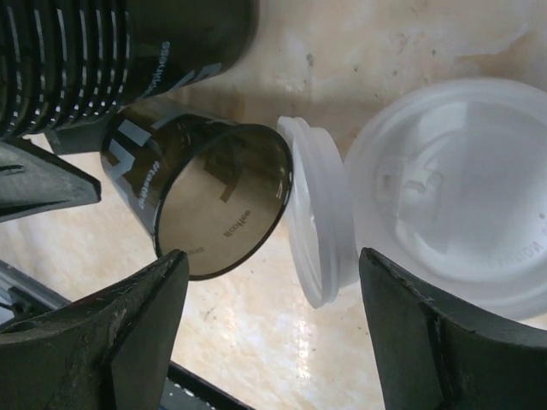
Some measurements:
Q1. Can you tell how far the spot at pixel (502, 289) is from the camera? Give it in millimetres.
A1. 139 mm.

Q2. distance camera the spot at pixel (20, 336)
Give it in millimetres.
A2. 67 mm.

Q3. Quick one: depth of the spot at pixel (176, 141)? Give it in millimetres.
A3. 171 mm.

